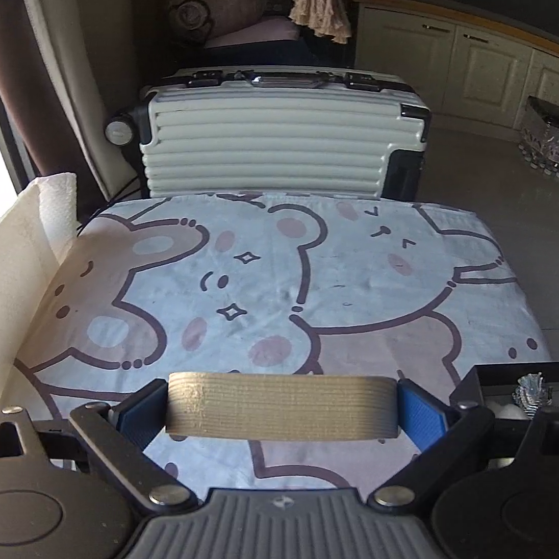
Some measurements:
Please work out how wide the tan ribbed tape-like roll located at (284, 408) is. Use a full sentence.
The tan ribbed tape-like roll located at (284, 408) has a width of 2.1 cm.
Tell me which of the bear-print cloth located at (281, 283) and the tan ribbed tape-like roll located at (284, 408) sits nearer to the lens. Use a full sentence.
Of the tan ribbed tape-like roll located at (284, 408) and the bear-print cloth located at (281, 283), the one nearer the lens is the tan ribbed tape-like roll.
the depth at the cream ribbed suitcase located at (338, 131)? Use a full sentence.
From the viewpoint of this photo, the cream ribbed suitcase located at (338, 131) is 55.7 cm away.
